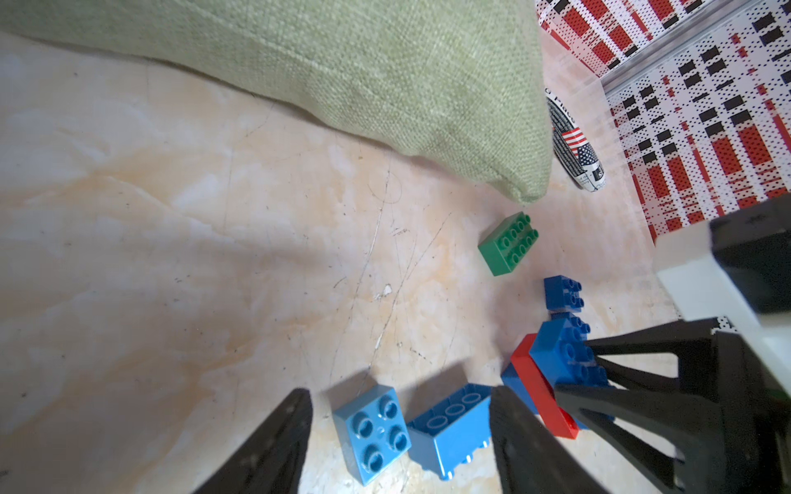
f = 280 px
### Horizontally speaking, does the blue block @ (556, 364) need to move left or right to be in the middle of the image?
Left

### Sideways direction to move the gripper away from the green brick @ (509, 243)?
Left

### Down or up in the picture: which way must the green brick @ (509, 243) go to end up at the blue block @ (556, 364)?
Down

